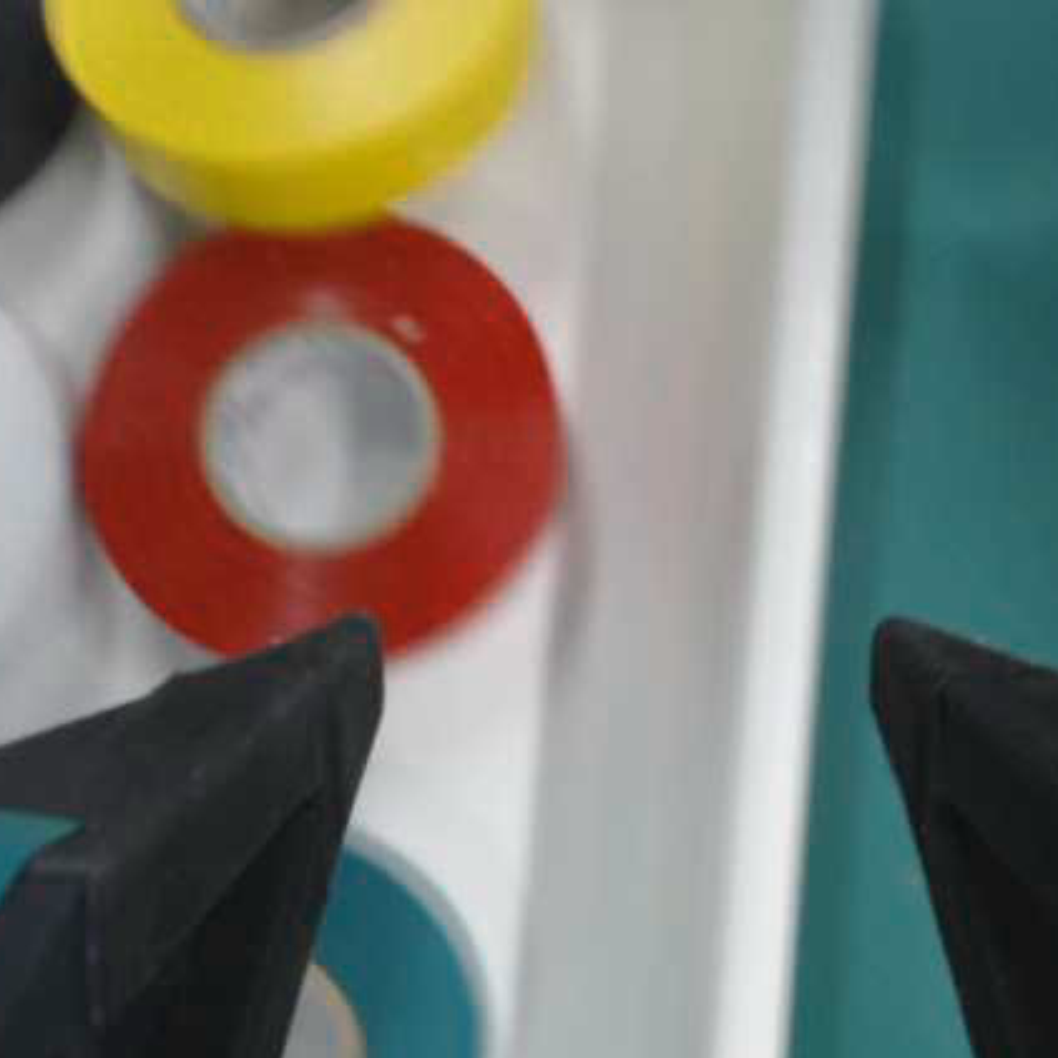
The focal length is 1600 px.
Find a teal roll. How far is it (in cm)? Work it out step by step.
Pixel: (398, 1008)
Edges: (346, 996), (468, 970)
Apparent size = √((468 − 346)² + (996 − 970)²) = 125 px
Physical size ≈ 1.9 cm
Distance = focal length × physical size / apparent size = 1600 × 1.9 / 125 = 24.3 cm
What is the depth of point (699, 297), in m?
0.262
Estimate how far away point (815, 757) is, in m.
0.259
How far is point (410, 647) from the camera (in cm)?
24.1
